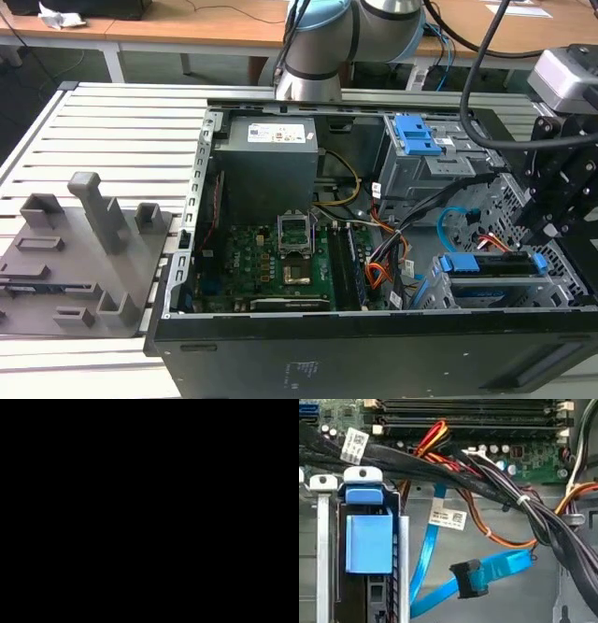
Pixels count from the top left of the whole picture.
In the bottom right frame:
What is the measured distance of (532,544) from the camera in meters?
0.353

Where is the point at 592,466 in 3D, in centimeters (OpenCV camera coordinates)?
(11.4, -3.6, 37.9)

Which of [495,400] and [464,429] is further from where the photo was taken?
[495,400]

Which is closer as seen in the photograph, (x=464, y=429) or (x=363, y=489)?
(x=363, y=489)

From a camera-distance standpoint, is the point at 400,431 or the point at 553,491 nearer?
the point at 400,431

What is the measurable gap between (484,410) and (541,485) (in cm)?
7.7

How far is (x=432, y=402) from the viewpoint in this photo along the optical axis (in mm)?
340

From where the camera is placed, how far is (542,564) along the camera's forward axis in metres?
0.376

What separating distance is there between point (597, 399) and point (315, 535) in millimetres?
245

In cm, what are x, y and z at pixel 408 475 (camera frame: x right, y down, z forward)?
(-2.5, -2.2, 27.5)

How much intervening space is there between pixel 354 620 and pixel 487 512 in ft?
0.630

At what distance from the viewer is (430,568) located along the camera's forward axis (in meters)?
0.357

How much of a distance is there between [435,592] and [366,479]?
0.289ft

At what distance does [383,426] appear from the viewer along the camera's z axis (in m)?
0.314

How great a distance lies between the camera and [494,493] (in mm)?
296

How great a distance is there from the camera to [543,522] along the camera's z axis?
29.0cm

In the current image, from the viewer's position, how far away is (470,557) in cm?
36.5
